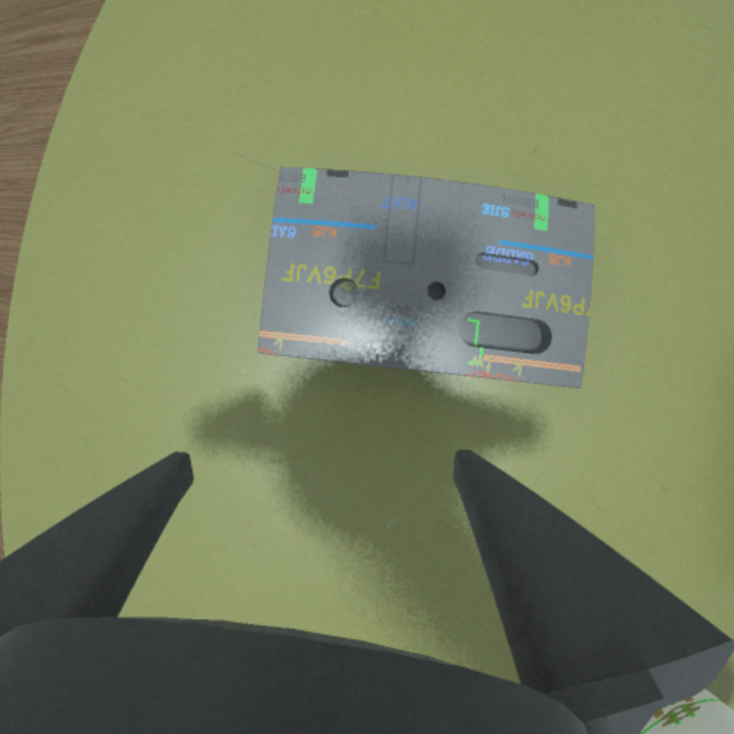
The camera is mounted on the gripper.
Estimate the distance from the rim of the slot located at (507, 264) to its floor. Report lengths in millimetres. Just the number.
5

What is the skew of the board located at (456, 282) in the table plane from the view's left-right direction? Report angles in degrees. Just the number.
6

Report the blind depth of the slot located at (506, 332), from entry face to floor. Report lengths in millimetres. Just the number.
13

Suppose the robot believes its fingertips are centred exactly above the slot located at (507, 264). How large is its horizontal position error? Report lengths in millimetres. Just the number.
84

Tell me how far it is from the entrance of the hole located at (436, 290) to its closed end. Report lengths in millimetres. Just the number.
9

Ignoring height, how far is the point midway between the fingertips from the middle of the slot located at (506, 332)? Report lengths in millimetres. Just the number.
68

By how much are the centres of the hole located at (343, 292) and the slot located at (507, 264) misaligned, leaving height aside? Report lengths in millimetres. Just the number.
61

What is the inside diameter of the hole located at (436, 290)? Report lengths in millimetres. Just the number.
7

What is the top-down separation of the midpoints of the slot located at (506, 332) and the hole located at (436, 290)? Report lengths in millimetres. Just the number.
30

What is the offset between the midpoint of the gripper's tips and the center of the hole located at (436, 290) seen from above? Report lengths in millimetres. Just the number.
59

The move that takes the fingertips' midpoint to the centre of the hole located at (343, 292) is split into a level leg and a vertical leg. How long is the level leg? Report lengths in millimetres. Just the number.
47

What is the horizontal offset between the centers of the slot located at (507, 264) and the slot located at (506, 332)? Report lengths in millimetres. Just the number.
25

